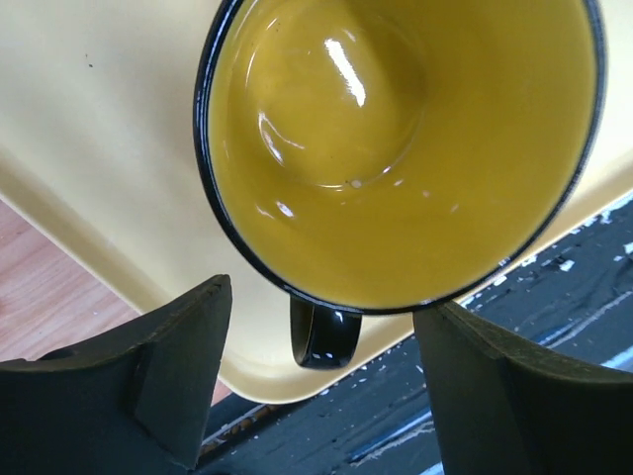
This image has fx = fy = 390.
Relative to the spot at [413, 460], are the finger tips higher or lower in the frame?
Higher
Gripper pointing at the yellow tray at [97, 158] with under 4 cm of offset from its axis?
No
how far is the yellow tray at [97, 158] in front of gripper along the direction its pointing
Approx. 36 mm
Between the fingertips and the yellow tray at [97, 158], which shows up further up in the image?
The yellow tray at [97, 158]
